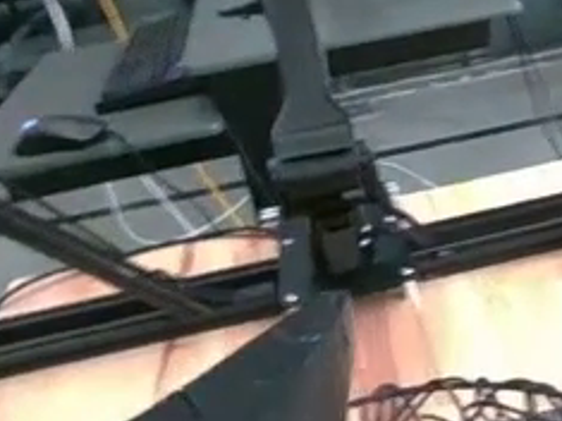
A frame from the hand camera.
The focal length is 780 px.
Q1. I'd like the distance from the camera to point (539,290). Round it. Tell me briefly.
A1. About 66 cm.

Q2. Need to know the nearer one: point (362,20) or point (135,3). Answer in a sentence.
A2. That's point (362,20).

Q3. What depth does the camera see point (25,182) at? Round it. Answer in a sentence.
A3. The camera is 107 cm from point (25,182).

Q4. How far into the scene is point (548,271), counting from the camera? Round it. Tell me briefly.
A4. Somewhere near 68 cm.

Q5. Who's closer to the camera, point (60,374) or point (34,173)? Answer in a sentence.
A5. That's point (60,374).

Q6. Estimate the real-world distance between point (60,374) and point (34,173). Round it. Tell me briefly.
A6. Looks like 39 cm.

